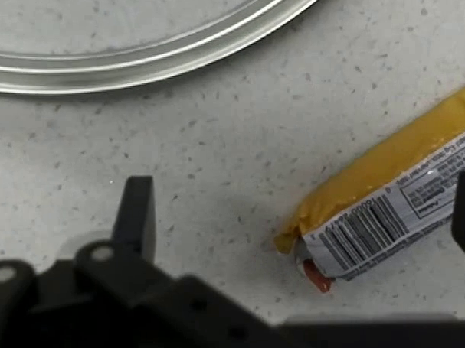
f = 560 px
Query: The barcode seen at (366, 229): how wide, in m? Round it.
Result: about 0.03 m
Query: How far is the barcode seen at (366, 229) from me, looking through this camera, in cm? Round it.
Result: about 24 cm
